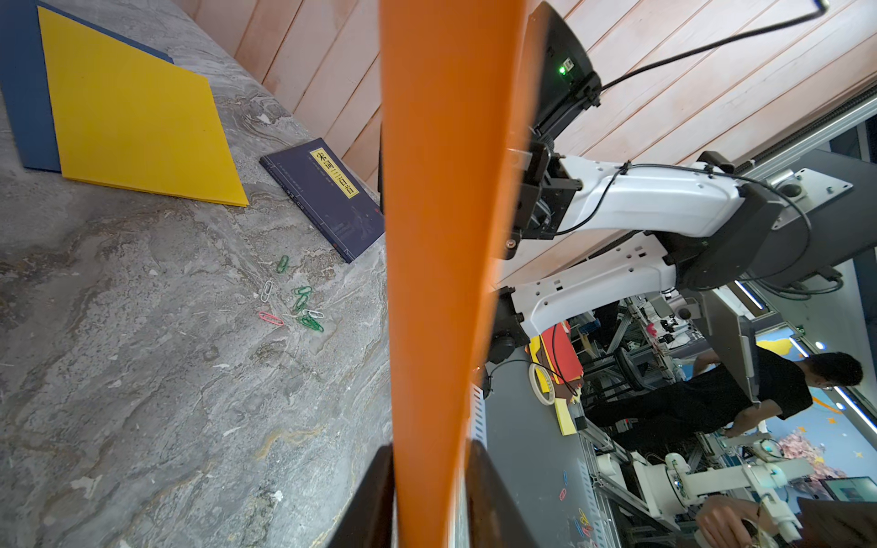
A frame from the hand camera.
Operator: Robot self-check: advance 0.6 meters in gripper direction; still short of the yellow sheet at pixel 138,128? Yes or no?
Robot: No.
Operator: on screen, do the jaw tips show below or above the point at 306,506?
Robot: Above.
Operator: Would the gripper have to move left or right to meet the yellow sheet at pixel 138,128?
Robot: Left.
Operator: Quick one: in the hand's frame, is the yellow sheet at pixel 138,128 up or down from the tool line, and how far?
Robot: 0.076 meters up.
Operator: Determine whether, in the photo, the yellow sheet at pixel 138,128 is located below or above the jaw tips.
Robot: Above.
